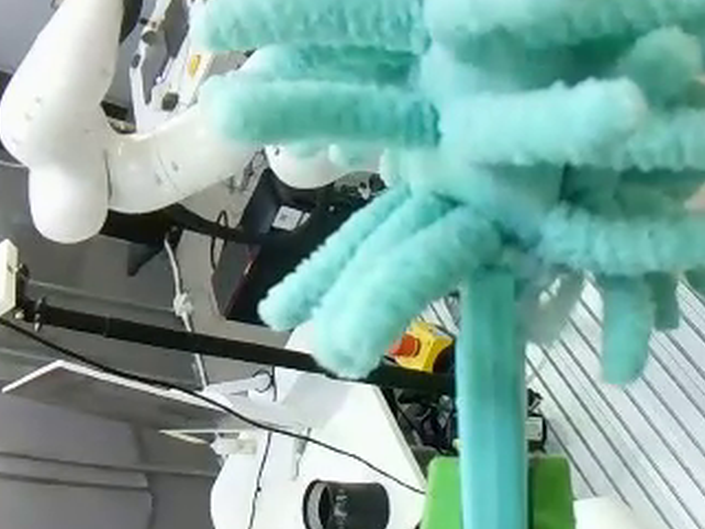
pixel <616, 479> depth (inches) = 35.3
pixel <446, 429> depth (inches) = 46.4
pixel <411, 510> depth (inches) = 41.8
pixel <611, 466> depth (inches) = 35.6
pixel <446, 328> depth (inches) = 47.5
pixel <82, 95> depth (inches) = 36.2
